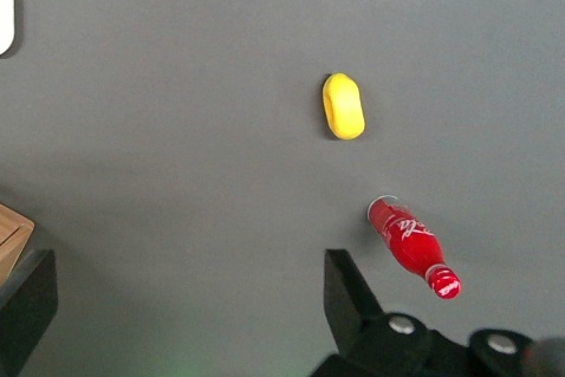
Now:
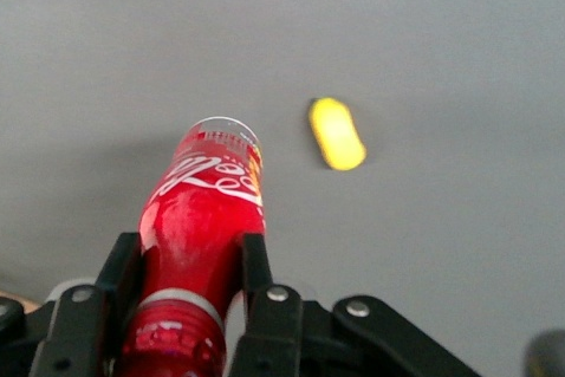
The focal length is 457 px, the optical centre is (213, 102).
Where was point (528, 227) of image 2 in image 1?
[487, 224]
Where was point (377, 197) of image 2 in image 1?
[365, 174]
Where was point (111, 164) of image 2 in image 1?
[134, 99]
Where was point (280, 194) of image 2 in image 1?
[281, 154]
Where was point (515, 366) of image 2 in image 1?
hidden
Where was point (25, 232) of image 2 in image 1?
[37, 149]
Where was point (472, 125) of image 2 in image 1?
[456, 125]
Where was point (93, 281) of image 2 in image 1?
on the gripper
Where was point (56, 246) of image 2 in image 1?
[63, 167]
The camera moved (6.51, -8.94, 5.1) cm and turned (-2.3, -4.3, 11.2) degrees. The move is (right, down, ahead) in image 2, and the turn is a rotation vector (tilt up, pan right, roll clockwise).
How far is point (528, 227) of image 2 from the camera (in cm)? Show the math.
Same point in image 1: (487, 224)
Lens distortion: small
With the camera's turn undone = (487, 224) rotated by (2.3, 4.3, -11.2) degrees = (551, 149)
Shift in y = 149 − 227 = -78 px
Pixels from centre = 149 − 102 = 47 px
Depth = (focal length × move down − pixels from centre × move ahead) ÷ shift = (457 × (-8.94) − 47 × 5.1) ÷ (-78) = (-4085.58 − 239.7) ÷ (-78) = -4325.28 ÷ (-78) = 55.5 cm
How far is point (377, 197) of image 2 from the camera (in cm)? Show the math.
Same point in image 1: (365, 174)
Lens distortion: small
With the camera's turn undone = (365, 174) rotated by (2.3, 4.3, -11.2) degrees = (413, 122)
Shift in y = 122 − 197 = -75 px
Pixels from centre = 122 − 102 = 20 px
Depth = (focal length × move down − pixels from centre × move ahead) ÷ shift = (457 × (-8.94) − 20 × 5.1) ÷ (-75) = (-4085.58 − 102) ÷ (-75) = -4187.58 ÷ (-75) = 55.8 cm
